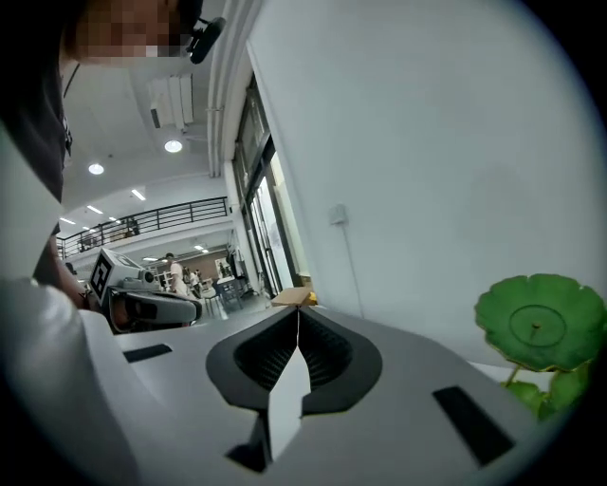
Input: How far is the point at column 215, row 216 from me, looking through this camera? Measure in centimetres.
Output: 502.0 cm.
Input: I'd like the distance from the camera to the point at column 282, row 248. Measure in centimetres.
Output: 223.6 cm.
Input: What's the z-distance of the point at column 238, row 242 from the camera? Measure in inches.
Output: 172.3 in.
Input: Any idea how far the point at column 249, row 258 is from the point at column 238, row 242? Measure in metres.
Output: 0.638 m.
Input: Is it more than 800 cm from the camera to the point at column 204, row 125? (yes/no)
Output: No.
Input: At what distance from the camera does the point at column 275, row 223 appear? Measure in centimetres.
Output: 225.2 cm.
